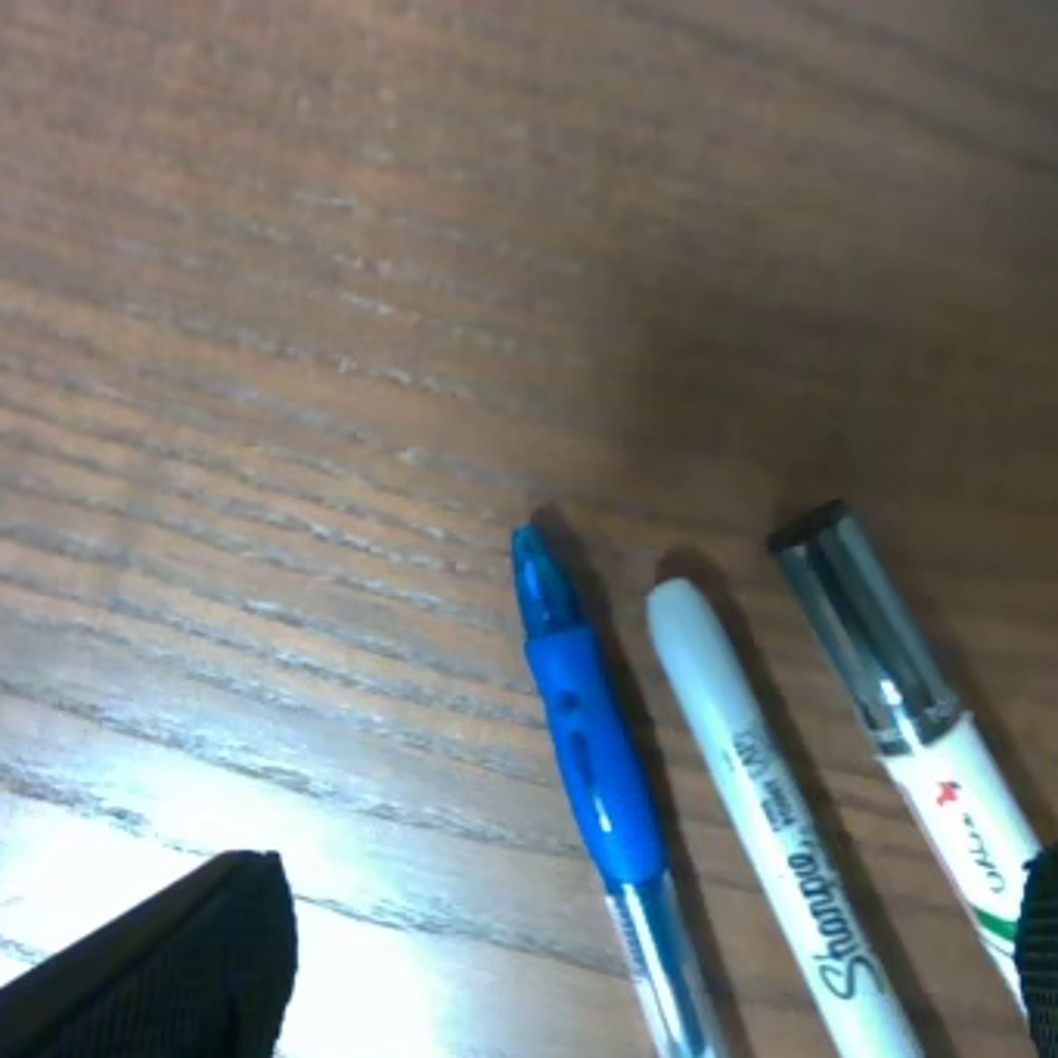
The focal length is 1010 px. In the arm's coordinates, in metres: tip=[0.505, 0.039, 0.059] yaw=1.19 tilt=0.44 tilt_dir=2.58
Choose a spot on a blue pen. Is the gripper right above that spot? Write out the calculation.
Blue pen: at (603, 777)
Spot straight below the gripper: (612, 783)
Offset right in the image ≈ -0.001 m
Offset up in the image ≈ 0.001 m
Image right, in the arm's axes = (cos(yaw), sin(yaw)) = (cos(1.19), sin(1.19)) = (0.372, 0.928)
Image up, in the arm's axes = (-sin(yaw), cos(yaw)) = (-0.928, 0.372)
Move = offset right * image right + offset up * image up = -0.001 * (0.372, 0.928) + 0.001 * (-0.928, 0.372) = (-0.001, -0.001) m
Target = tip + move = (0.505, 0.039) + (-0.001, -0.001) = (0.504, 0.038) m
Length of the move = sqrt((-0.001)^2 + (-0.001)^2) = 0.001 m
Lined up (within 0.02 m)? 0.001 < 0.02, so yes
